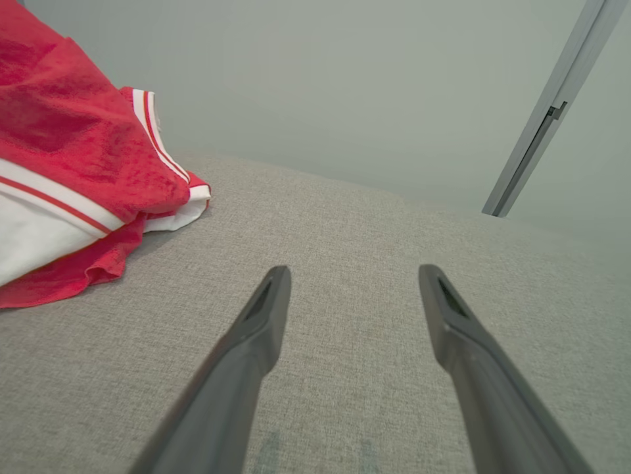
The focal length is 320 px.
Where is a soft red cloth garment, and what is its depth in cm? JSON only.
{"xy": [54, 147], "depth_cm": 18.3}
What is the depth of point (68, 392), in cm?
15.4
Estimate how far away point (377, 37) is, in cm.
56.6
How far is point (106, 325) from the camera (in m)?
0.185
